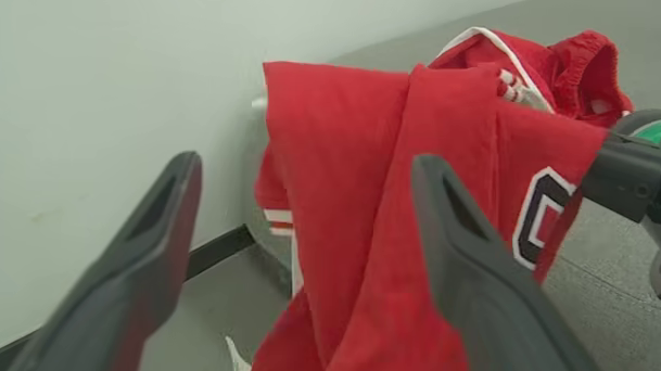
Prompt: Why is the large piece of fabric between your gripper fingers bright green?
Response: The fabric between my gripper fingers is red, not green.

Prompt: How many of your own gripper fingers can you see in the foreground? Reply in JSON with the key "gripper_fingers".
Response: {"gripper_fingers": 2}

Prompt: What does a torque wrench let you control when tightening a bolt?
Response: It lets you control how much twisting force is applied to the bolt.

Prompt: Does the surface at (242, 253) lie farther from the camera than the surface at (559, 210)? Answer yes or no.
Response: Yes

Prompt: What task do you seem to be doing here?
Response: I seem to be handling red clothing, perhaps to pick it up, hang it or fold it.

